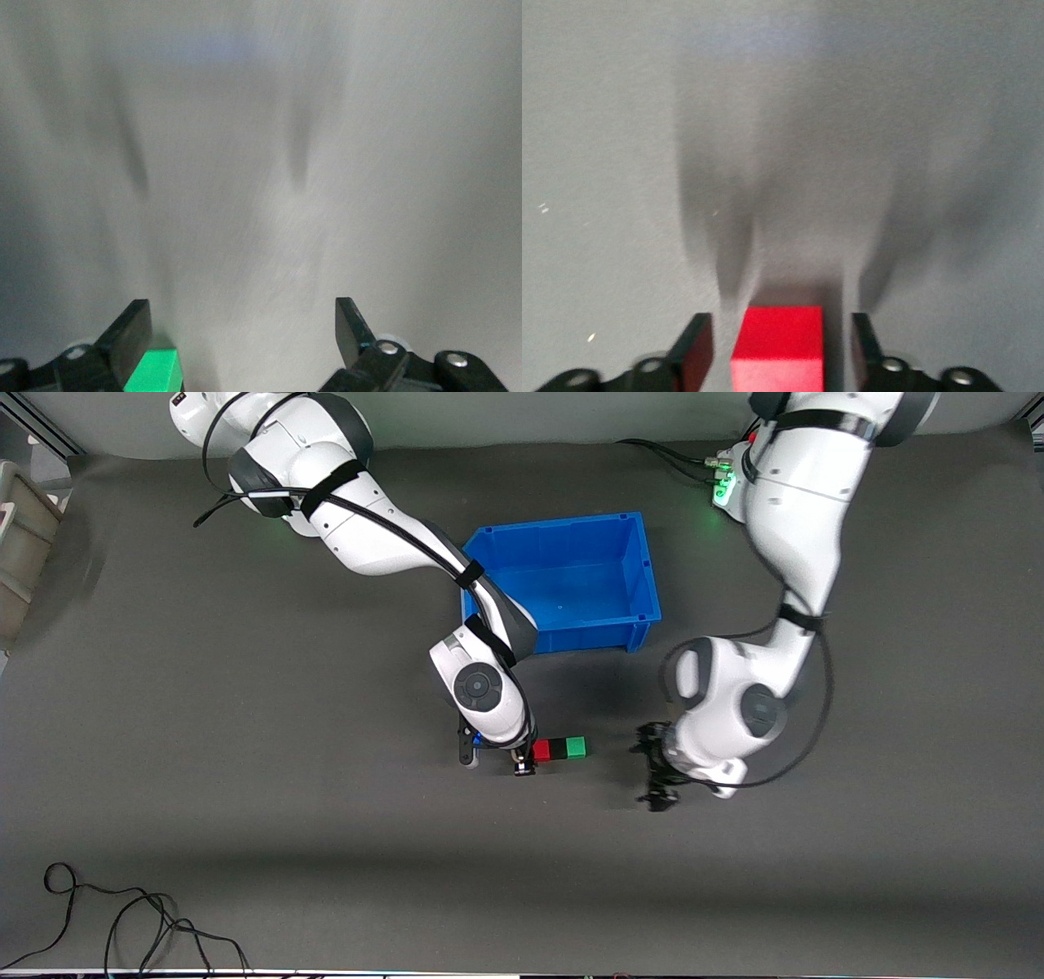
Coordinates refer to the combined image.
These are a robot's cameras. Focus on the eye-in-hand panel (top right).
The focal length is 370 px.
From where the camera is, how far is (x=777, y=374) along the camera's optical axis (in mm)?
132

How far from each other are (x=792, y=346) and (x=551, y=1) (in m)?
0.154

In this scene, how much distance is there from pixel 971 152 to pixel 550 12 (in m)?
0.164

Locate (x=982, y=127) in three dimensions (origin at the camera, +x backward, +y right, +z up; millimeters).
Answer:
(-135, 75, 26)

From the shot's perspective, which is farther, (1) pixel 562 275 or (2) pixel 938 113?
(1) pixel 562 275

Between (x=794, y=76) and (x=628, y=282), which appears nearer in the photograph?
(x=794, y=76)

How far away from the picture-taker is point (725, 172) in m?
0.148

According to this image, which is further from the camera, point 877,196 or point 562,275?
point 562,275

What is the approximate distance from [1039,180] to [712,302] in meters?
0.145

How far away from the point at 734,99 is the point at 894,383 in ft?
0.360

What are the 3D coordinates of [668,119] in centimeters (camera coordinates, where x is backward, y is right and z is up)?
(-14.4, -4.4, 2.9)

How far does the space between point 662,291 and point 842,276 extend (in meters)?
0.081

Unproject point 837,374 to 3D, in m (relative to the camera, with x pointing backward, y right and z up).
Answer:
(-0.170, 0.026, -0.085)

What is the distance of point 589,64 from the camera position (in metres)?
0.141

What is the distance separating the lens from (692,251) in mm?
159

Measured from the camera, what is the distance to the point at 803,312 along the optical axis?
0.516 ft

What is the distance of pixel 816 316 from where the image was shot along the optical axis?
15.4cm

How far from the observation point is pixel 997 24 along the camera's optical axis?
0.125 meters

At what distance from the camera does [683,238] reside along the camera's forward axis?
158mm

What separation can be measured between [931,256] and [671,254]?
11.1cm

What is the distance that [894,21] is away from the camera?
5.04 inches
